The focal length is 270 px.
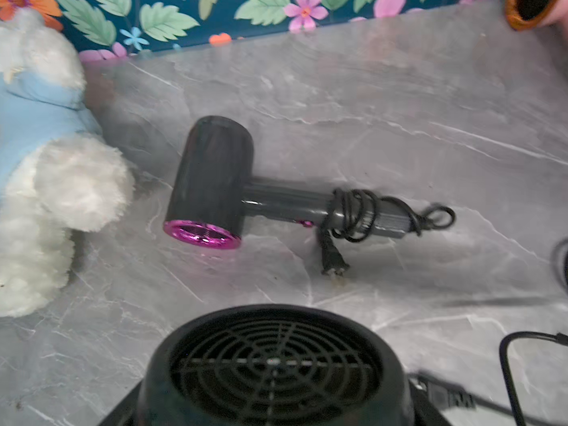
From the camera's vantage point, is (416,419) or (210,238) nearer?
(416,419)

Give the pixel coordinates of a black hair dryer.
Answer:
(274,370)

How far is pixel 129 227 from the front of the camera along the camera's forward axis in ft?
1.025

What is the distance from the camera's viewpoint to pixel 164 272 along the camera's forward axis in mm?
291

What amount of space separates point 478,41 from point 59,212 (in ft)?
1.681

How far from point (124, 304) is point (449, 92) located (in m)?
0.450

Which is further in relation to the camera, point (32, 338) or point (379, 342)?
point (32, 338)

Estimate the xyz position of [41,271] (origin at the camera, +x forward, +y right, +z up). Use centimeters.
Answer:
(24.0, -22.2, -5.0)

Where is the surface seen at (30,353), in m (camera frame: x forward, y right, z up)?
(0.270, -0.265, -0.137)

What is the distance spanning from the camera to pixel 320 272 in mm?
280

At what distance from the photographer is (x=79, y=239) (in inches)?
12.20

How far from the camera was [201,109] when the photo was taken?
36.7 centimetres

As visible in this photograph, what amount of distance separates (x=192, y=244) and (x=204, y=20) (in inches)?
11.91

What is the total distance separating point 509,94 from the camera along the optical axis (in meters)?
0.341

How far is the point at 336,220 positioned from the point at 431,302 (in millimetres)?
121

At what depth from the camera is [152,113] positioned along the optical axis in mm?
371

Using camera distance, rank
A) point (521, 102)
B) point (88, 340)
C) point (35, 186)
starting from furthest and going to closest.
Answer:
point (521, 102), point (88, 340), point (35, 186)

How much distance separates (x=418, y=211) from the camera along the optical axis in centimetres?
29.6
